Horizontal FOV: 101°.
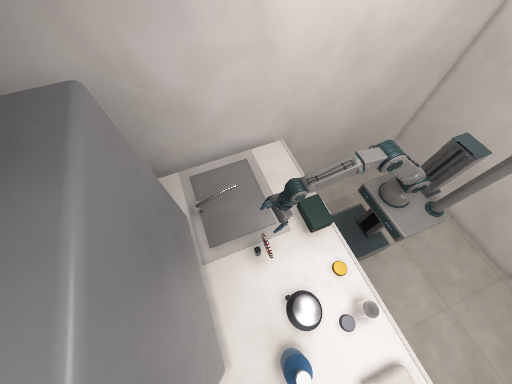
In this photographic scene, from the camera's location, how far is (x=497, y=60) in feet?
4.89

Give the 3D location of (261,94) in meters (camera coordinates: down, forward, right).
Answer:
(-0.585, 1.267, 0.033)

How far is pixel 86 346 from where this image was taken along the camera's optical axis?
10.21 inches

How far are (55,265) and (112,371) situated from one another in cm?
16.2

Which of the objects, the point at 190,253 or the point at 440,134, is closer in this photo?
the point at 190,253

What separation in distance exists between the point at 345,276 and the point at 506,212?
5.685 ft

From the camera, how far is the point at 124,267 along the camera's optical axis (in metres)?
0.40

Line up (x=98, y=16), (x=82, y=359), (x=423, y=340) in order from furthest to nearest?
(x=423, y=340), (x=98, y=16), (x=82, y=359)

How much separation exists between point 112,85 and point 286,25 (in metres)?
0.84

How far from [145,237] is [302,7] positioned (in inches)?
45.47

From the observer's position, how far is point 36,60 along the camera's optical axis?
0.77 meters

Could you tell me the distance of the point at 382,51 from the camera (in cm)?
134.3

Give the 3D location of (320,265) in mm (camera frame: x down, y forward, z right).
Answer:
(387, 1112, 340)

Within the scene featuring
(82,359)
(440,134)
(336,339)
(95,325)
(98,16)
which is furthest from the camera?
(440,134)

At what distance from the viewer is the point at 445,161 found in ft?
3.30

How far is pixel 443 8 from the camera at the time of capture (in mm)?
1248

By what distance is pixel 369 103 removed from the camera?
173.9 centimetres

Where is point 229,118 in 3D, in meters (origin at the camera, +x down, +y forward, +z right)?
(-0.461, 1.325, -0.166)

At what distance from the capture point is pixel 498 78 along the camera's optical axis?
1514 millimetres

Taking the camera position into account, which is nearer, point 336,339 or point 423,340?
point 336,339

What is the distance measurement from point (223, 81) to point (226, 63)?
0.09 metres

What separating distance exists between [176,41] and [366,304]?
4.795ft

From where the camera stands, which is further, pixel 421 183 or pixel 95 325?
pixel 421 183
